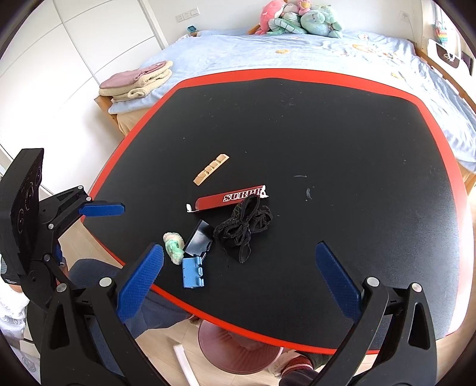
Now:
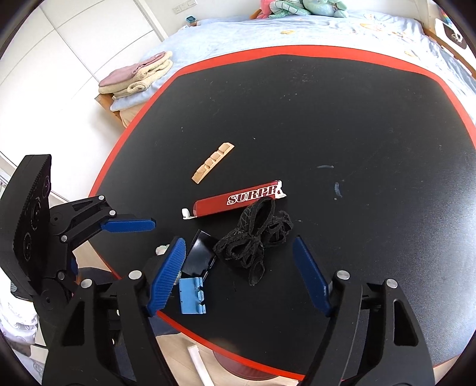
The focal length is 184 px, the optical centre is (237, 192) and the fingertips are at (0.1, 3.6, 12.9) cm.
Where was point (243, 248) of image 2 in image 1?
[236, 230]
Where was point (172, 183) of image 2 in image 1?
[175, 184]
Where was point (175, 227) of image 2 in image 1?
[179, 219]
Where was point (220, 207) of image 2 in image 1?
[217, 203]
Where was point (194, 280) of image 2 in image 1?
[195, 259]
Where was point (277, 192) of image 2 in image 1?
[261, 193]
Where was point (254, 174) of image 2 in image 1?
[245, 180]
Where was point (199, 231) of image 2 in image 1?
[201, 221]
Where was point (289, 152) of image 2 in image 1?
[273, 163]
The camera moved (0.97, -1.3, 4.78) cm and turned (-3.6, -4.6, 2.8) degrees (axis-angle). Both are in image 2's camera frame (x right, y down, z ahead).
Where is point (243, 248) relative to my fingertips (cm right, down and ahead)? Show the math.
Same point in image 1: (236, 230)
Lens distortion: small
Without the rotation = (236, 230) rotated by (3.6, 4.6, -2.8) degrees = (252, 218)
Parallax in y = 218 − 248 = -30 px
Pixels from centre = 218 − 192 = 26 px
Depth = (focal length × move down − pixels from centre × move ahead) / parallax = (184 × (-1.3) − 26 × 4.78) / (-30) = (-239.2 − 124.28) / (-30) = -363.48 / (-30) = 12.1 cm
Right of the camera = (x − centre x) × depth / focal length = (243 − 237) × 12.1 / 184 = 0.4 cm
Down from the camera = (y − centre y) × depth / focal length = (248 − 192) × 12.1 / 184 = 3.7 cm
From the fingertips = (right, down, depth) − fingertips = (0.4, 3.7, 12.1) − (0.1, 3.6, 12.9) = (0.3, 0.1, -0.8) cm
Between the fingers? yes
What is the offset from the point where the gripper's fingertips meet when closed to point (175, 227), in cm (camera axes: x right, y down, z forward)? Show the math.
Same point in image 1: (179, 219)
Lens distortion: small
Without the rotation = (179, 219) rotated by (3.6, 4.6, -2.8) degrees = (196, 209)
Parallax in x = 196 − 175 = 21 px
Pixels from centre = 196 − 237 = -41 px
Depth = (focal length × move right − pixels from centre × move ahead) / parallax = (184 × 0.97 − (-41) × 4.78) / 21 = (178.48 − (-195.98)) / 21 = 374.46 / 21 = 17.8 cm
Right of the camera ≈ -6.3 cm
Down from the camera ≈ 3.6 cm
From the fingertips = (right, down, depth) − fingertips = (-6.3, 3.6, 17.8) − (0.1, 3.6, 12.9) = (-6.4, 0.0, 4.9) cm
Between the fingers? no
